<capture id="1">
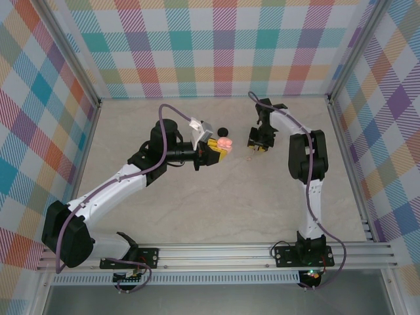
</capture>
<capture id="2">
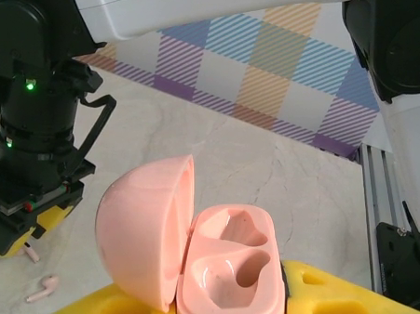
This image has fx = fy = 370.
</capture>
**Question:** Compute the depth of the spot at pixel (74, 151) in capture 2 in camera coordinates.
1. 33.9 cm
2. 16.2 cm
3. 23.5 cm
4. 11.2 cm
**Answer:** 1. 33.9 cm

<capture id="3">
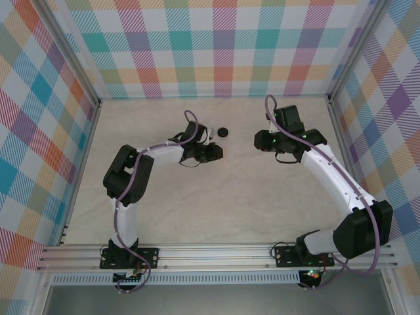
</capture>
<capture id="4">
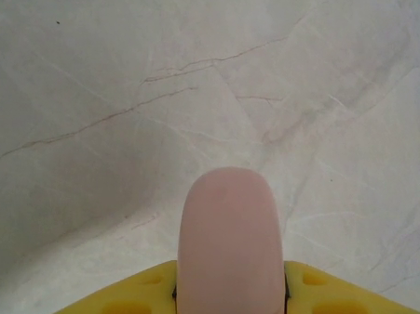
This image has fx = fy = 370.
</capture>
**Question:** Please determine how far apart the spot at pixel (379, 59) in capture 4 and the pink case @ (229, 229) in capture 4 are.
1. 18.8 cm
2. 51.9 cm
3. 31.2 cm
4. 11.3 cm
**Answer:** 1. 18.8 cm

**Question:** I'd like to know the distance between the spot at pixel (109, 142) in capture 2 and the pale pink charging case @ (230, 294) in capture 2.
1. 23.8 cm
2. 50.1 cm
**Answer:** 2. 50.1 cm

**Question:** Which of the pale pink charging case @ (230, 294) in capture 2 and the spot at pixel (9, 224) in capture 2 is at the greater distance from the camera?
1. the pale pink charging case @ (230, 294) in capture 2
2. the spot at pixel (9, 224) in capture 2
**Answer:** 2. the spot at pixel (9, 224) in capture 2

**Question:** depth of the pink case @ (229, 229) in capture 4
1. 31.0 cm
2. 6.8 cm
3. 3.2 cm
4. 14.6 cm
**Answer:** 2. 6.8 cm

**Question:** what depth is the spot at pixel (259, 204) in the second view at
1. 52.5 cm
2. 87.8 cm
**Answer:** 1. 52.5 cm

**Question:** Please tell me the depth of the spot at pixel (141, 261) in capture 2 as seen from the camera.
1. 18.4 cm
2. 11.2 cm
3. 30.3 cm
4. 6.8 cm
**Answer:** 4. 6.8 cm

